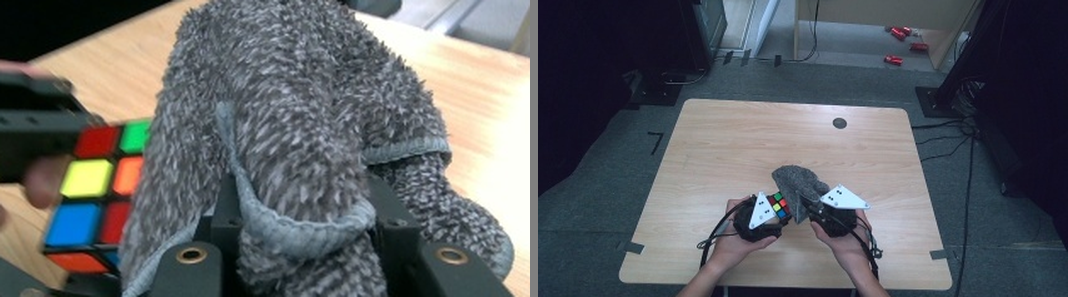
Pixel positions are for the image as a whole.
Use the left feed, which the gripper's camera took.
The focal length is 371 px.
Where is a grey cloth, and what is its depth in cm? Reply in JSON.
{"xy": [292, 141], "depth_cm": 7.4}
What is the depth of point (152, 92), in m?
0.39
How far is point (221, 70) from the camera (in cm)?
9.7
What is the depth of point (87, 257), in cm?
11.7
